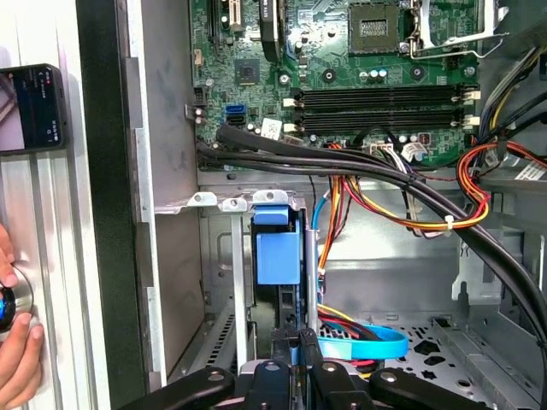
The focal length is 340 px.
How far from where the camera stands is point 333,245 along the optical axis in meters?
0.326

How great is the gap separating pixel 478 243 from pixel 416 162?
100 mm

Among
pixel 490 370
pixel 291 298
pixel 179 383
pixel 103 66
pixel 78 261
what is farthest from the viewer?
pixel 78 261

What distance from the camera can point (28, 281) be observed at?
35.5 cm

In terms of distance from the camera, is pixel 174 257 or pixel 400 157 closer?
pixel 174 257

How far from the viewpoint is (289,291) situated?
0.575 feet

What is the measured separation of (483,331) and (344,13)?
30.0cm

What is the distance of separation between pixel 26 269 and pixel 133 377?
27.2 centimetres

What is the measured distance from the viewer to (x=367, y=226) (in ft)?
1.061

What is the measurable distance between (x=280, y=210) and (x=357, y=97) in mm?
172

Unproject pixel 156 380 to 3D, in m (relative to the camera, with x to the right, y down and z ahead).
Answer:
(-0.059, 0.087, 0.170)

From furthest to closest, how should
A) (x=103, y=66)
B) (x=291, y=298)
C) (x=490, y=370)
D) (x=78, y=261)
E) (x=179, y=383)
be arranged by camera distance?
(x=78, y=261)
(x=490, y=370)
(x=291, y=298)
(x=103, y=66)
(x=179, y=383)

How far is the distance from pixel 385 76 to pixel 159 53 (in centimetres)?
18.4

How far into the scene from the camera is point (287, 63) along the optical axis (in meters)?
0.295

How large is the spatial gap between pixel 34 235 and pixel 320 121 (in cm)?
31.2

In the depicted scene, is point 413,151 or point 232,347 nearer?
point 232,347

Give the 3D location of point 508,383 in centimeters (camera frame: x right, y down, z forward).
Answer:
(16.2, 12.1, 23.1)

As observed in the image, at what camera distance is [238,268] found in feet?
0.572

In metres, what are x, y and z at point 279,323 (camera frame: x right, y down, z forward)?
(0.003, 0.060, 0.178)

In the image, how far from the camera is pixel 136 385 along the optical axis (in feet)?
0.538

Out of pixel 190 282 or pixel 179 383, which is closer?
pixel 179 383

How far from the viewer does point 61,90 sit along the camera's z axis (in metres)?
0.322

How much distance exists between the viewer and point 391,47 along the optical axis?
0.936 feet
